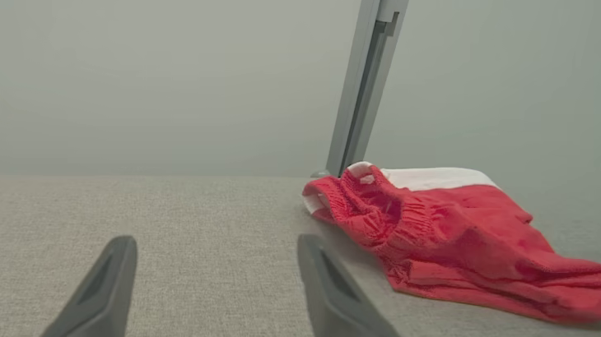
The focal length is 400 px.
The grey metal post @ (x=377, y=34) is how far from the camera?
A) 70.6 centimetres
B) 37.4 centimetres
A
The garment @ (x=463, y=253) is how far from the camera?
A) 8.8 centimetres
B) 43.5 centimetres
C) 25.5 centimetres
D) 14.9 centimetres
C
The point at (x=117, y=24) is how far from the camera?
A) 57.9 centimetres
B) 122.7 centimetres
A
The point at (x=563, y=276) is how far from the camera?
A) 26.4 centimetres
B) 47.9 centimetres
A
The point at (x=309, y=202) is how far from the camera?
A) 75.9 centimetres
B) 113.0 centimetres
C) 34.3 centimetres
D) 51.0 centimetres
C
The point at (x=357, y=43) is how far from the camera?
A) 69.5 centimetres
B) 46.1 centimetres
A
